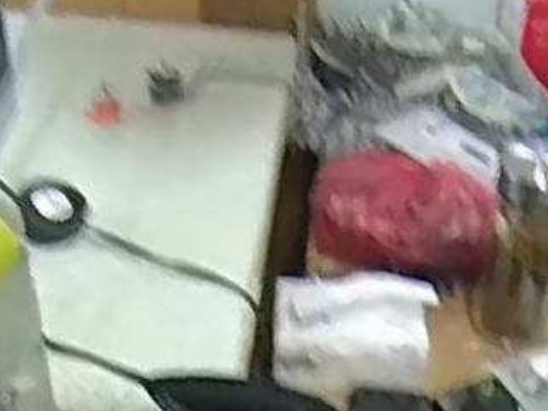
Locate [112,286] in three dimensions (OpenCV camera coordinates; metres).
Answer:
(-0.113, 0.056, 0.735)

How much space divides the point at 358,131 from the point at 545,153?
32.1 cm

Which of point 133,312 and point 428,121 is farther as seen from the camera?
point 428,121

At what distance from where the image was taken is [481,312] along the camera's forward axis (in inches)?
44.46

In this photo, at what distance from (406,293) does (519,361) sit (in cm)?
14.1

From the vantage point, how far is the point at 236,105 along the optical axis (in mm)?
959

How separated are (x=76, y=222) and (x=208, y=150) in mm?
190

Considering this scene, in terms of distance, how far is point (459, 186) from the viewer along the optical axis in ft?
3.700

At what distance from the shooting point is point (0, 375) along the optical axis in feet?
1.716

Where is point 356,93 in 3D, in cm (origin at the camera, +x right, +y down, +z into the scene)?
(10.1, -13.7, 127.9)

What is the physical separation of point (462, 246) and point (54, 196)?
490 millimetres

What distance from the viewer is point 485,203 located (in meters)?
1.131

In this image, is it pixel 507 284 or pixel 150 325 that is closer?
pixel 150 325

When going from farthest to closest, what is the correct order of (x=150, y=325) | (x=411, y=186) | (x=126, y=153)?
(x=411, y=186) → (x=126, y=153) → (x=150, y=325)

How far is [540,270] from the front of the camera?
1.059m

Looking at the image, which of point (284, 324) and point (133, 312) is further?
point (284, 324)

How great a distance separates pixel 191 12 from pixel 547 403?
1.859ft

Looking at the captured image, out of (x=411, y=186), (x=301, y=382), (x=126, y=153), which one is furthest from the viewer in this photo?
(x=411, y=186)

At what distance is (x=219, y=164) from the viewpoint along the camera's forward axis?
0.924 metres

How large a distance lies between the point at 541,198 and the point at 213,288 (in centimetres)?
37.6

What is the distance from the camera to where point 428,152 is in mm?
1202

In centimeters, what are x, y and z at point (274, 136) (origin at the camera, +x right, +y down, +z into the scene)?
(0.0, -6.2, 94.8)

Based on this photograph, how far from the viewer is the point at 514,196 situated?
981 millimetres
